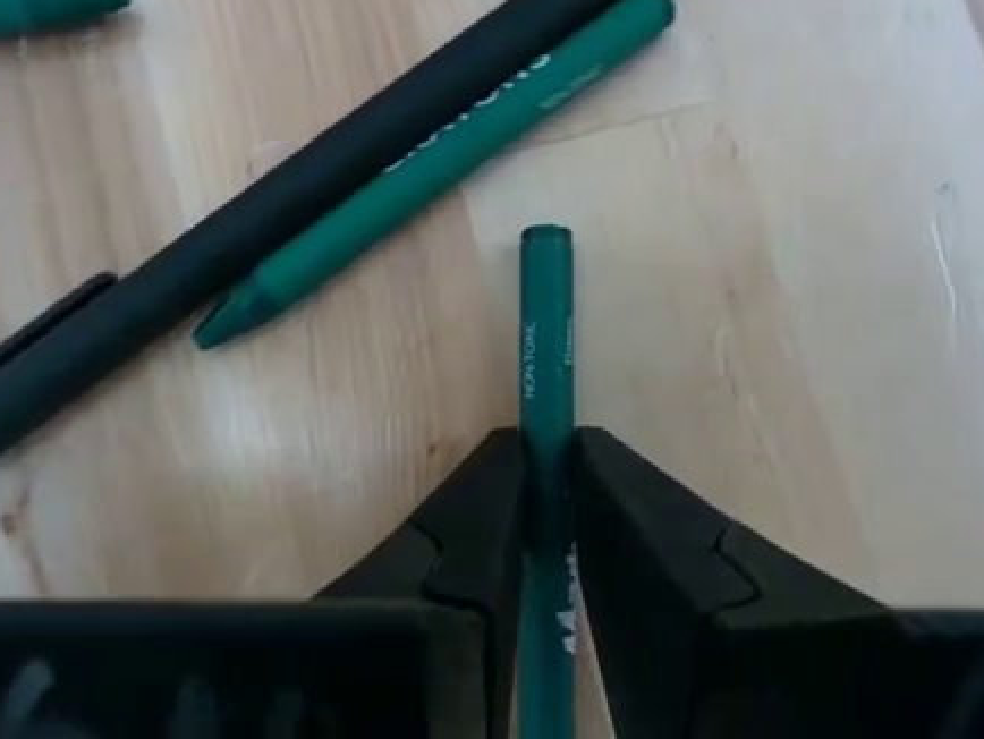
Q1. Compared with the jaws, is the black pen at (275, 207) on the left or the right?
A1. left

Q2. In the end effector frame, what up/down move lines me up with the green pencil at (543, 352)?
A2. 2.0cm up

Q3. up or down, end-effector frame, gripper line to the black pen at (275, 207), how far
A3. 3.9cm up

